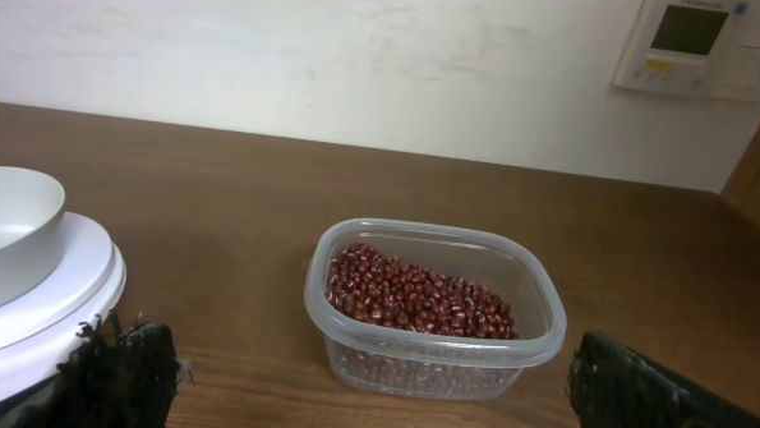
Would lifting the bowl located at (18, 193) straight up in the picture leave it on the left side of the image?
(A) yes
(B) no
A
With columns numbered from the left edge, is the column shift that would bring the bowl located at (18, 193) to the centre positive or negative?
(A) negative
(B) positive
B
